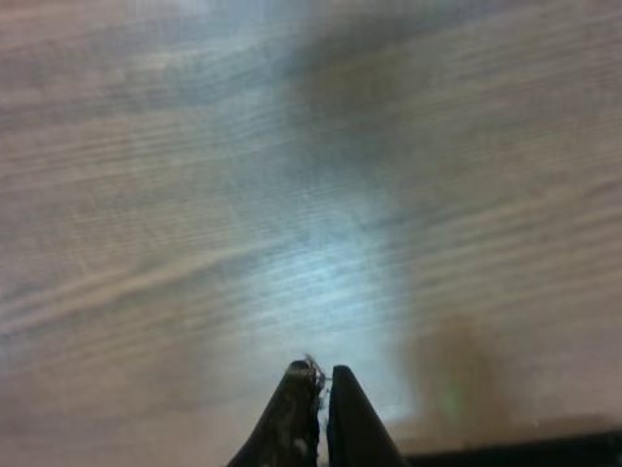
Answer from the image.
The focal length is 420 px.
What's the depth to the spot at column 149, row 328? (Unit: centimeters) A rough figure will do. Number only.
25
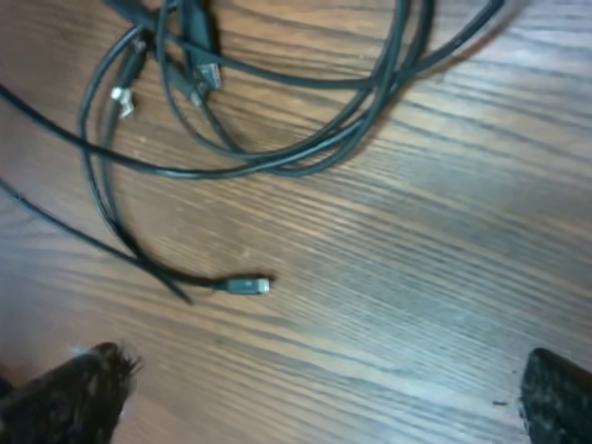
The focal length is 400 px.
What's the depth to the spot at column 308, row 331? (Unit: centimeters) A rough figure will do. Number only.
23
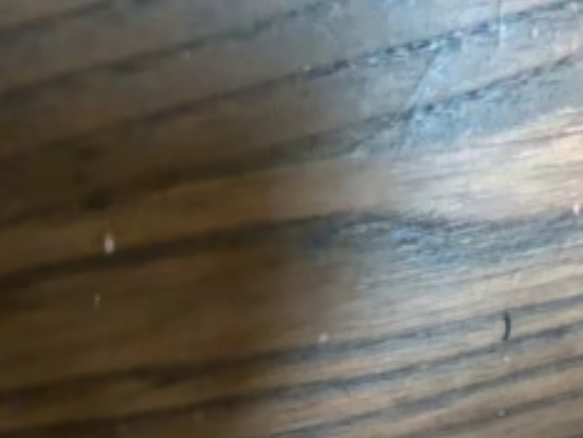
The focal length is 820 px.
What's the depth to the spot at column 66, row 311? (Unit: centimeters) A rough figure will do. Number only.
9
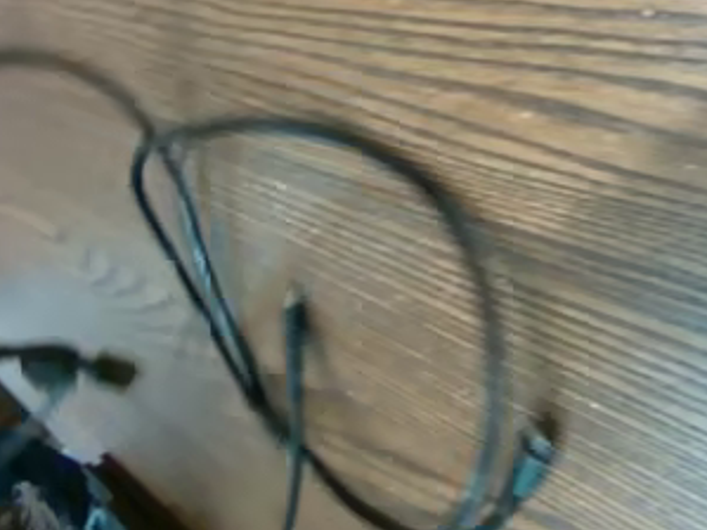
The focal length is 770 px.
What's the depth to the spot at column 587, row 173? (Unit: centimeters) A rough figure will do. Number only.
17
